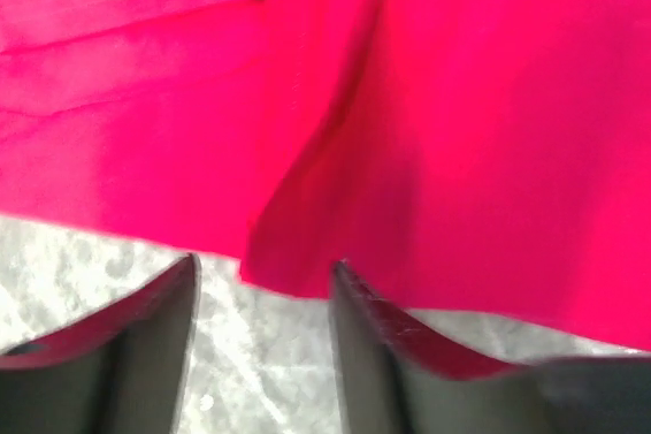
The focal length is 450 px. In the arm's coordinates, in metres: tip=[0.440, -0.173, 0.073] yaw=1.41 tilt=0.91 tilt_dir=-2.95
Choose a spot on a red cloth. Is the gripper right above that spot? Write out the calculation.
Red cloth: pixel (422, 111)
Going straight down, the gripper lands at: (313, 255)
Offset right in the image ~ 0.043 m
Offset up in the image ~ 0.059 m
Image right, in the arm's axes = (cos(yaw), sin(yaw)) = (cos(1.41), sin(1.41)) = (0.160, 0.987)
Image up, in the arm's axes = (-sin(yaw), cos(yaw)) = (-0.987, 0.160)
Move = offset right * image right + offset up * image up = 0.043 * (0.160, 0.987) + 0.059 * (-0.987, 0.160) = (-0.051, 0.052) m
New position = tip + move = (0.440, -0.173) + (-0.051, 0.052) = (0.389, -0.121) m
Distance to move = sqrt((-0.051)**2 + 0.052**2) = 0.073 m
Lined up (within 0.02 m)? 0.073 >= 0.02, so no
